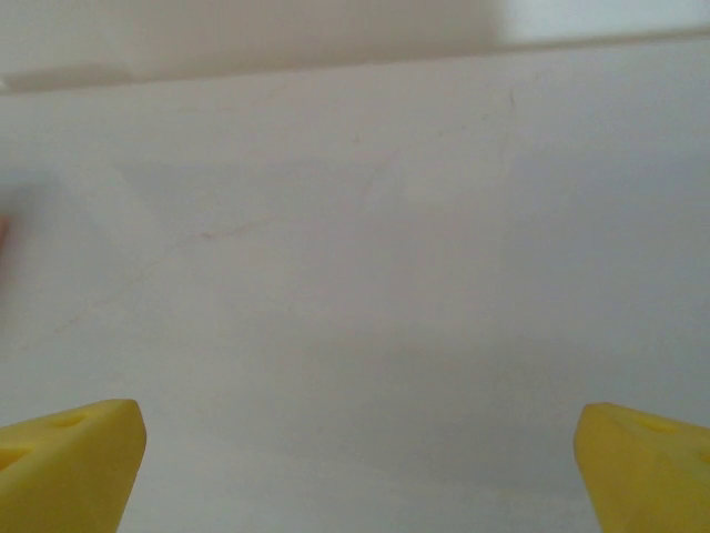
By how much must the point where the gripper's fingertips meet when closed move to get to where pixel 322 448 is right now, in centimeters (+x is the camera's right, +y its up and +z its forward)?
(-1.5, -4.8, 10.2)

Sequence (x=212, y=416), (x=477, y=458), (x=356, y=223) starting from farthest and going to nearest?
(x=356, y=223), (x=212, y=416), (x=477, y=458)

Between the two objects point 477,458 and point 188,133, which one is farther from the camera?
point 188,133

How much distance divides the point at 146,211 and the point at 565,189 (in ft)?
0.976

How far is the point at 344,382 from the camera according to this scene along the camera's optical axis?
215 millimetres

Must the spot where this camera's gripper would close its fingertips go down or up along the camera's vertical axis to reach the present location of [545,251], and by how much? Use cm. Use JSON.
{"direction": "up", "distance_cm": 4.2}

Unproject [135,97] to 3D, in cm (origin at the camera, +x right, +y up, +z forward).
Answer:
(-23.6, 18.4, 47.0)

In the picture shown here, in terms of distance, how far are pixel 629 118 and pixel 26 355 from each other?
16.82 inches

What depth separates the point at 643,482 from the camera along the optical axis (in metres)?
0.073

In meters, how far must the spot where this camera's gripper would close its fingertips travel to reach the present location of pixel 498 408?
0.122

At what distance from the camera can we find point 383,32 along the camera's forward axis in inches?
16.49

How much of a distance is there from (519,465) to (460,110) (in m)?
0.267

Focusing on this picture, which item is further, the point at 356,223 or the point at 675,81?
the point at 675,81

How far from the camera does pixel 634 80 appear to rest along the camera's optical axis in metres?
0.334

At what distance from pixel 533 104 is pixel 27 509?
0.367 meters

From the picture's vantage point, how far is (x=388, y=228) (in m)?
0.277

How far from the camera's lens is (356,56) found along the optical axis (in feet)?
1.440

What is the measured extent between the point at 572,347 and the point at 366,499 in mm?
118

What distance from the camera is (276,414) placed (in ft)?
0.689

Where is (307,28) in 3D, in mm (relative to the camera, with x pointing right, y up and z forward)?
(-44, 236, 429)

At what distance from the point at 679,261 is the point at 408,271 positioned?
141mm

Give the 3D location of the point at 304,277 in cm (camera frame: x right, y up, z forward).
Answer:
(-2.9, -0.6, 26.3)

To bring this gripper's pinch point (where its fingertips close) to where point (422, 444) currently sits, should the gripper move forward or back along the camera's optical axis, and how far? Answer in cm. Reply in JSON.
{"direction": "forward", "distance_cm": 9.6}

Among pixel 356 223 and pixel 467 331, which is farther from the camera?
pixel 356 223

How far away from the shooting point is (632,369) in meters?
0.194

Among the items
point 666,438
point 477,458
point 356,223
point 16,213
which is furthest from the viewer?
point 16,213

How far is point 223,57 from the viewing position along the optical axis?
1.546ft
